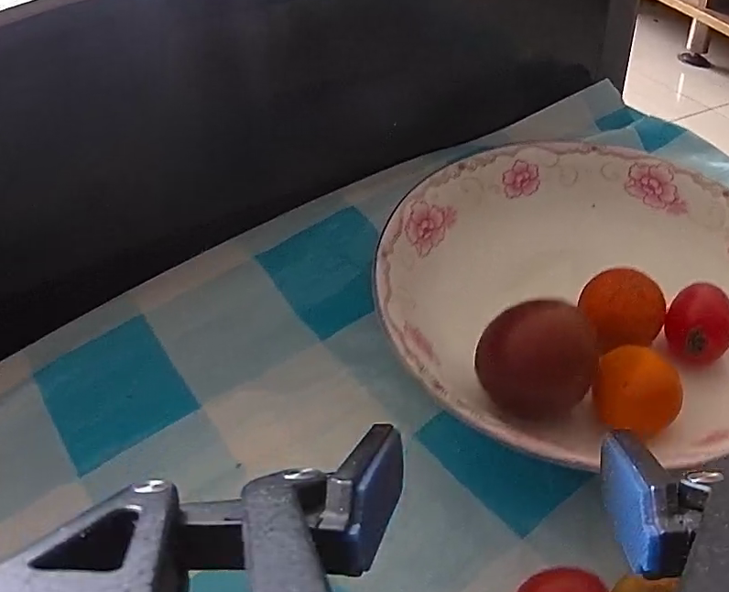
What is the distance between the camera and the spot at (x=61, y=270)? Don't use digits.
Two hundred seventy-six millimetres

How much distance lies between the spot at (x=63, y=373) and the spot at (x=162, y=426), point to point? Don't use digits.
Fifty-four millimetres

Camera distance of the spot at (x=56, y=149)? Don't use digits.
Two hundred forty-five millimetres

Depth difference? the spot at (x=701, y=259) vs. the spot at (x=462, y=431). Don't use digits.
Thirty-nine millimetres

